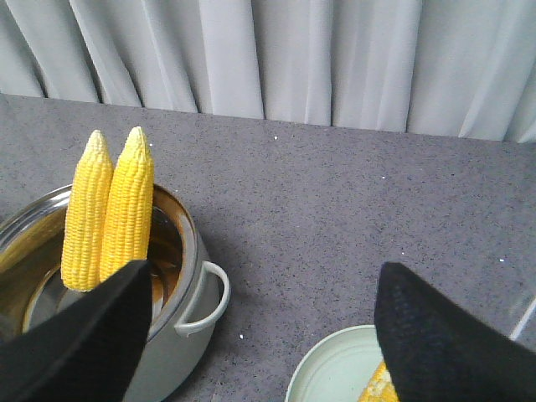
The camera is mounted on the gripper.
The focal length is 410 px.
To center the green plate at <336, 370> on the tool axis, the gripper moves 2.9 inches right and 10.4 inches down.
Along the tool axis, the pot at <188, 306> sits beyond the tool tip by 8.5 inches.
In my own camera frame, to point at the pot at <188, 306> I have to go down.
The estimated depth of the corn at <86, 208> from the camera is 17.4 inches.
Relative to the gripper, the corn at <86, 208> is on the left.
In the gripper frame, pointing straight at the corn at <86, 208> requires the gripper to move down.
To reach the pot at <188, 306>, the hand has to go left.
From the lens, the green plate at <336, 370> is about 17.1 inches away.
